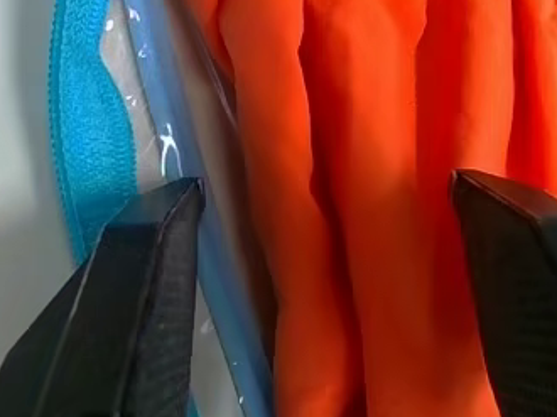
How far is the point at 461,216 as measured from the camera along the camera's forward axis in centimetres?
9.8

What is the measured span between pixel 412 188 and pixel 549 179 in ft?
0.142

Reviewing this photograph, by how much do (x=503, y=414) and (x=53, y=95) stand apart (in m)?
0.073

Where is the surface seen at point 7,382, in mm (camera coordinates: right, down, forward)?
(-26, 16, 65)

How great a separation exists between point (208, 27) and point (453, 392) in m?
0.064

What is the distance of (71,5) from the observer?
0.090 m

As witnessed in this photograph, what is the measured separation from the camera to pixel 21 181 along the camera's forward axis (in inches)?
3.84

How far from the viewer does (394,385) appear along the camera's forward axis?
98 millimetres

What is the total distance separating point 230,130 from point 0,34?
37 millimetres

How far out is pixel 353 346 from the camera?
0.333 feet

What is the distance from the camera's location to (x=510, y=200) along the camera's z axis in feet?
0.275

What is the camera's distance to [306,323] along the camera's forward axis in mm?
101

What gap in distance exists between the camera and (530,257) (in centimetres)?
7.6

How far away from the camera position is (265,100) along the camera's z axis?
9.5cm

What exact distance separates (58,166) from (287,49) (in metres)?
0.037

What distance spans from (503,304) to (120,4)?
0.225 ft

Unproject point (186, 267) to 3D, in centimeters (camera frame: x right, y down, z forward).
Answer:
(-1.2, 0.8, 8.8)

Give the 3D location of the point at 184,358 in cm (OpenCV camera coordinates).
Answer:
(-1.2, 1.9, 8.6)
